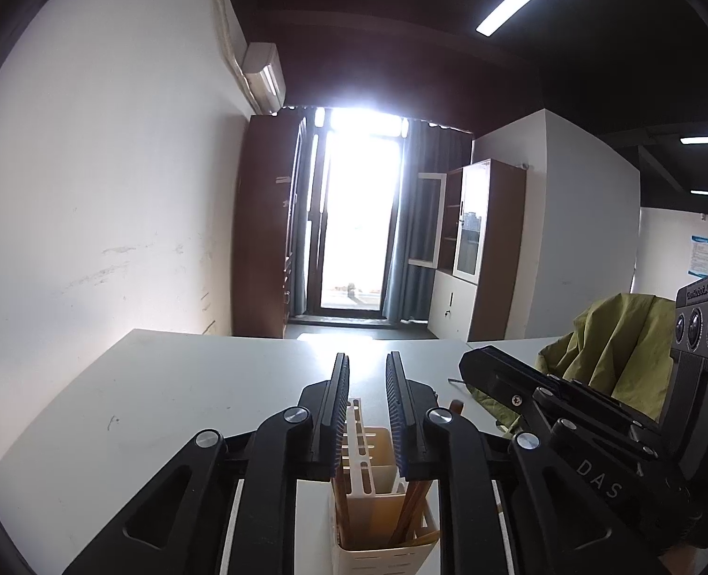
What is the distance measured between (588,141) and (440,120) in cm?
164.8

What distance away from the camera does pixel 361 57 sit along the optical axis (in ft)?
6.613

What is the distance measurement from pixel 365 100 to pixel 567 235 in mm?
2345

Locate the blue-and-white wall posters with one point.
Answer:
(700, 255)

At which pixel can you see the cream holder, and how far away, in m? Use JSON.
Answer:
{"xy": [383, 536], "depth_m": 0.187}

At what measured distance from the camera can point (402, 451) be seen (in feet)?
0.247

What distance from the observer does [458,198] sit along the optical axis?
8.373ft

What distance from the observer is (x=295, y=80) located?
226.0 centimetres

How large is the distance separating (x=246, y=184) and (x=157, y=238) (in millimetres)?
1164

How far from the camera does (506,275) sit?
85.00 inches

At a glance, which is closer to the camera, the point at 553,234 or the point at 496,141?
the point at 553,234

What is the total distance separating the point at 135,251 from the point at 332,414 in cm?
109.6

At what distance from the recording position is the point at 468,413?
53.9cm

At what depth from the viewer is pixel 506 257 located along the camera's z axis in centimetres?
212.8

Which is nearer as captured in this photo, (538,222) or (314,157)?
(538,222)

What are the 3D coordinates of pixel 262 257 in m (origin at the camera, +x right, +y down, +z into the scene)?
(-0.709, -0.229, 2.143)

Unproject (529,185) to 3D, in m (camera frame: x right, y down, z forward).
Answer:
(1.457, -0.868, 1.978)

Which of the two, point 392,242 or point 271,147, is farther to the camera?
point 392,242

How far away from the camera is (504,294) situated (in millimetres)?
2191
